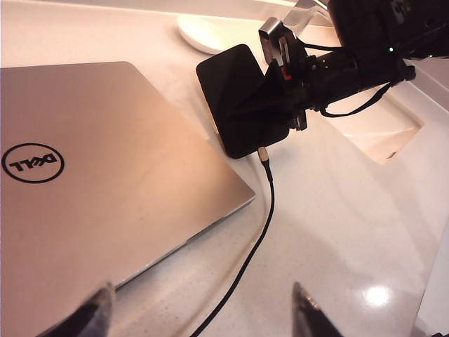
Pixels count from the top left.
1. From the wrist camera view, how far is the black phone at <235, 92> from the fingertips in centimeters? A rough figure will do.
about 32 cm
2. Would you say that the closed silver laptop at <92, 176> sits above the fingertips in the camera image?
yes
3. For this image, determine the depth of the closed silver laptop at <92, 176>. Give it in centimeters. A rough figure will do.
about 25 cm
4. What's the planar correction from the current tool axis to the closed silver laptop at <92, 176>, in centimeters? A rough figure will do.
10 cm to the left, 5 cm down
